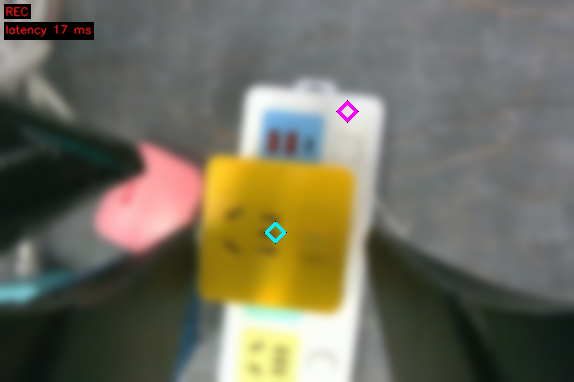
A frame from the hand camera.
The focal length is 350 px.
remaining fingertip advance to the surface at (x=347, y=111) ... 7 cm.
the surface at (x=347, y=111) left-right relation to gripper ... Right.
